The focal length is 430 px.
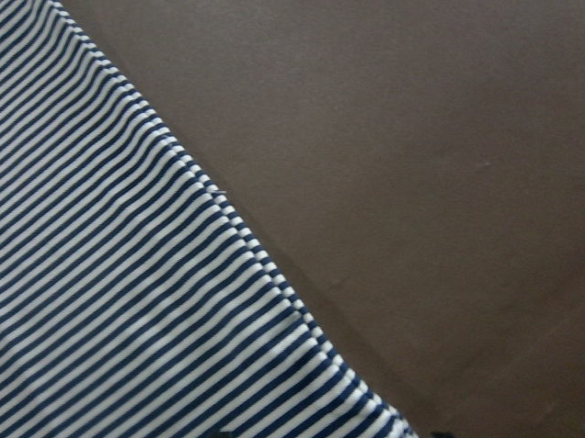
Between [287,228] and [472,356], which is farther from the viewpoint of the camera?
[287,228]

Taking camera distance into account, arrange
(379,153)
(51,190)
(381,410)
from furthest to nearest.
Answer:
(51,190) → (379,153) → (381,410)

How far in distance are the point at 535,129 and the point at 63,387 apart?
0.219 metres

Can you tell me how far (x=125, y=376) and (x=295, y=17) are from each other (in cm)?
17.3

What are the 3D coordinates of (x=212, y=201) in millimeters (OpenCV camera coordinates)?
(-34, -7, 180)

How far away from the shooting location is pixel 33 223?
20.0 centimetres

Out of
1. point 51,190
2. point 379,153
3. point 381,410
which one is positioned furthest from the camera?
point 51,190

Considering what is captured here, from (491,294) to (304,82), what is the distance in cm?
11.7

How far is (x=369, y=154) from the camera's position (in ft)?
0.585

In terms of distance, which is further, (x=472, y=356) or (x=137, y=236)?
(x=137, y=236)

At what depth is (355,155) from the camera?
179 millimetres

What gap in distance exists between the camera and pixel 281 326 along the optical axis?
0.166 meters

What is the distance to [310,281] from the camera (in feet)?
0.571

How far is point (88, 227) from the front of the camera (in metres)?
0.192

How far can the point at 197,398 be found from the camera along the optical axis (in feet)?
0.543

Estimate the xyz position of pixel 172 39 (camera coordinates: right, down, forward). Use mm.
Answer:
(-58, -87, 206)

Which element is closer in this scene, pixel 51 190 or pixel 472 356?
pixel 472 356

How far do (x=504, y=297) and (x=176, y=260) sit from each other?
131mm

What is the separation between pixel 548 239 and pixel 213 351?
0.444 feet

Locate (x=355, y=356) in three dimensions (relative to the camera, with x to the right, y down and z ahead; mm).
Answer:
(25, 54, 166)

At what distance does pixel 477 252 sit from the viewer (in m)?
0.164

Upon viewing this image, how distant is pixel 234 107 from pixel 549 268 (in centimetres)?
14.5

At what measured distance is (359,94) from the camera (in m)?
0.184
